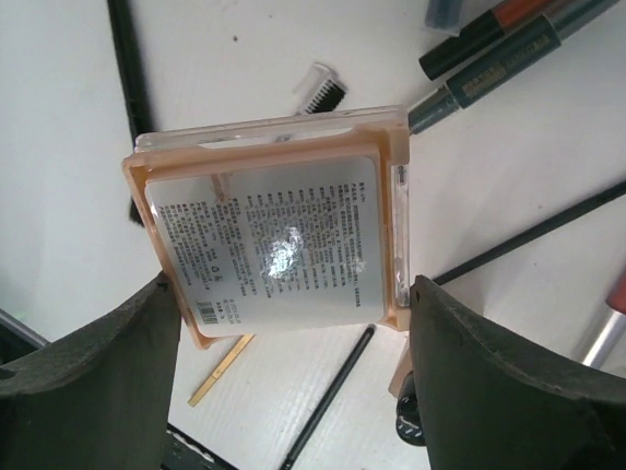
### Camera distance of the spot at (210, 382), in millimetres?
348 mm

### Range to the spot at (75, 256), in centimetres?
36.4 cm

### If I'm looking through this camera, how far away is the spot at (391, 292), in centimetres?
13.1 cm

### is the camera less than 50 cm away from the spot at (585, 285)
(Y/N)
Y

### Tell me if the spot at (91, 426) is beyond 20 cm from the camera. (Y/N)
N

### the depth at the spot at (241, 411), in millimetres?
348 mm

